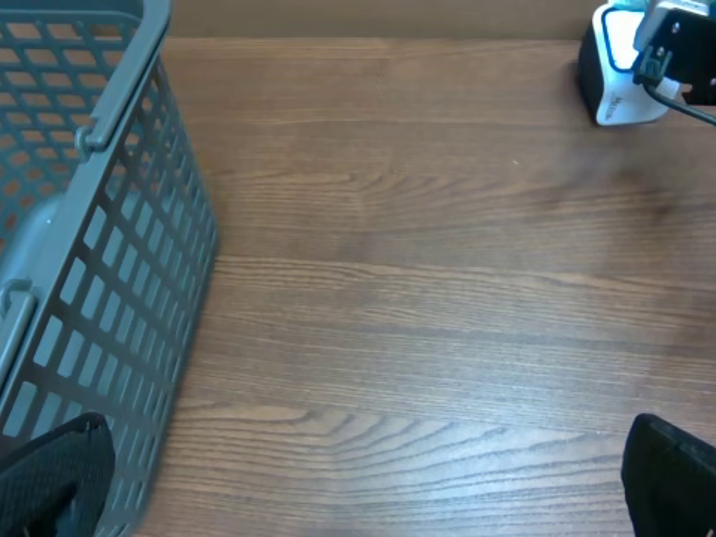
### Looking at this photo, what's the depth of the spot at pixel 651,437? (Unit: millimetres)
~83 mm.

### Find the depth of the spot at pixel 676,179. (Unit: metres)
~0.555 m.

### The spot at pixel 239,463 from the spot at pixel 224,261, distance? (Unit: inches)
~8.5 in.

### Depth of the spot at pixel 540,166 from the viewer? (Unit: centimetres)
~57.6 cm.

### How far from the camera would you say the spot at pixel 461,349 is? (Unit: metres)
~0.481 m.

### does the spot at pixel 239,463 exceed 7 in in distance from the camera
Yep.

